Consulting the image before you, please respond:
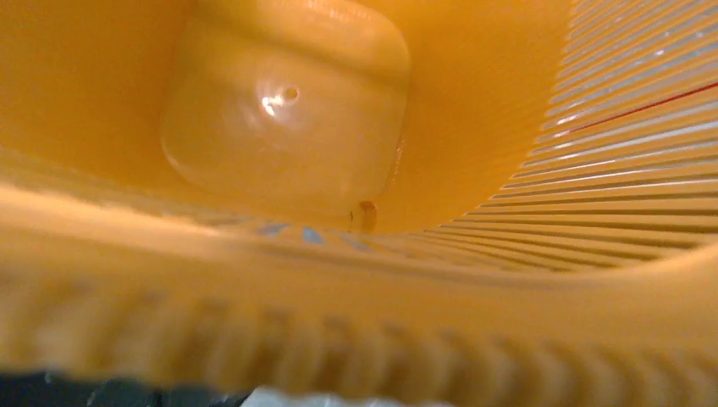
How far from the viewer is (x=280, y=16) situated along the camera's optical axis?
1.068 ft

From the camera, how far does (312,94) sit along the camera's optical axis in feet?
1.064

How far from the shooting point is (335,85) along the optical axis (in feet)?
1.077

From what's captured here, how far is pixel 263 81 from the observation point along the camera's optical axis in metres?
0.319

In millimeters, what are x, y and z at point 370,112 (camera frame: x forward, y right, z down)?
(331, 11, -84)

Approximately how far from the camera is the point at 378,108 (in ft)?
1.090

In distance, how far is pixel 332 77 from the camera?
32.8 cm

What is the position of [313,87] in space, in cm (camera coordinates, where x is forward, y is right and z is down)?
(32.5, -3.9, -10.5)

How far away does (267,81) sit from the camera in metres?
0.319

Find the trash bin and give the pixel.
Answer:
(508, 85)

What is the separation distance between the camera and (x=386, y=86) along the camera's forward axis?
333 millimetres
